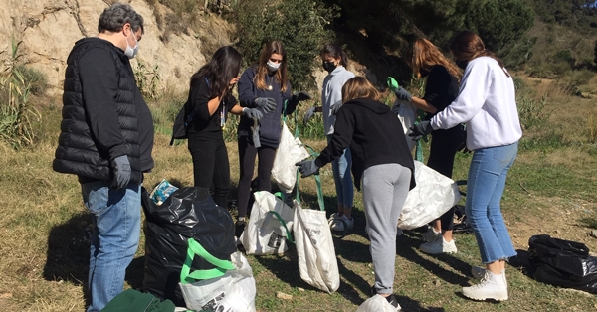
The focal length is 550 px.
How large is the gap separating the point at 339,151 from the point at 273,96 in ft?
5.26

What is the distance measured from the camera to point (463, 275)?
443 centimetres

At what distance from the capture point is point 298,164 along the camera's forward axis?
12.5ft

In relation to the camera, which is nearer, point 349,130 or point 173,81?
point 349,130

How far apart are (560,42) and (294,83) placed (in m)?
41.4

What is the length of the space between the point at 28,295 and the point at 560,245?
3.97m

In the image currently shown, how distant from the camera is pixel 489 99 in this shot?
3.72 meters

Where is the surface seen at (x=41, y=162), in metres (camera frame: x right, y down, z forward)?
(-3.01, 0.08, 6.47)

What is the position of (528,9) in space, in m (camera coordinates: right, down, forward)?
(11.93, -7.60, 28.67)

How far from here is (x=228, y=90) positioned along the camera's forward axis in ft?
14.2

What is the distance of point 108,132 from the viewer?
2842mm

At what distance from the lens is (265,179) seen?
16.1 feet

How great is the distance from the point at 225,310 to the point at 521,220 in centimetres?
405

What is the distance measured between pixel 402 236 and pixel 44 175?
377 centimetres

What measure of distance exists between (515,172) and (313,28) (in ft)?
28.1

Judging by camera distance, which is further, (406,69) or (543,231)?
(406,69)

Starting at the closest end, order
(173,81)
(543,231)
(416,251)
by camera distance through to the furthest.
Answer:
(416,251), (543,231), (173,81)

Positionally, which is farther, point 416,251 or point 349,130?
point 416,251

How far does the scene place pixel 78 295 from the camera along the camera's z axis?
3.69 metres

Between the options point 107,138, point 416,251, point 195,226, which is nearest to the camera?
point 107,138

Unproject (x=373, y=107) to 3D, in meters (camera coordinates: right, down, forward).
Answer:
(0.49, -0.31, 3.58)

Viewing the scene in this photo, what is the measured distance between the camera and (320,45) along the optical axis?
15664 mm

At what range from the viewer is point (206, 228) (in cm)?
340
